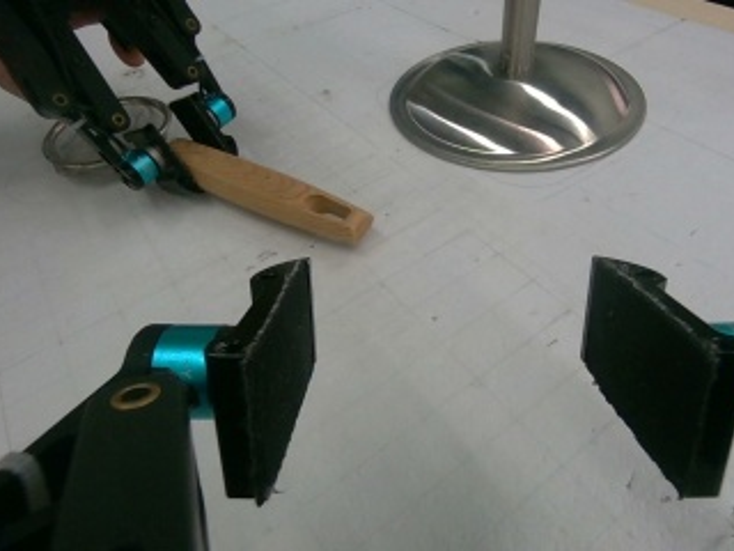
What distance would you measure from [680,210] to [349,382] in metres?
0.166

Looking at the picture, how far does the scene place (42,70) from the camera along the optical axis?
20.6cm

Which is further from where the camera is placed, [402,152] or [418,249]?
[402,152]

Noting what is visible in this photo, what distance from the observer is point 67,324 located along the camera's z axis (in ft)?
0.709

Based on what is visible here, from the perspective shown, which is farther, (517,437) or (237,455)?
(517,437)

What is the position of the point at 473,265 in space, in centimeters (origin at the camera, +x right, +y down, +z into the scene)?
(4.5, -0.4, 20.9)

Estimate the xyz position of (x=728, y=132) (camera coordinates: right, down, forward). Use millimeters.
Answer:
(190, -75, 248)

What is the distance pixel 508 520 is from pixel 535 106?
217 millimetres

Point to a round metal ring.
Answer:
(69, 148)

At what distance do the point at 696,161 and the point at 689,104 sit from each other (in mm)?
56

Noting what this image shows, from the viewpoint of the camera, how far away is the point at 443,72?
312mm

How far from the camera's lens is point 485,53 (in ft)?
1.028

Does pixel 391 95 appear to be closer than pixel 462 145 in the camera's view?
No

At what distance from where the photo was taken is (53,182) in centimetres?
29.0

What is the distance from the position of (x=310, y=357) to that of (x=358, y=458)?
6.9 centimetres

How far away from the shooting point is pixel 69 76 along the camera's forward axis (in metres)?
0.211

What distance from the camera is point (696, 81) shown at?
28.4cm

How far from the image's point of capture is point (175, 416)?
6.3cm
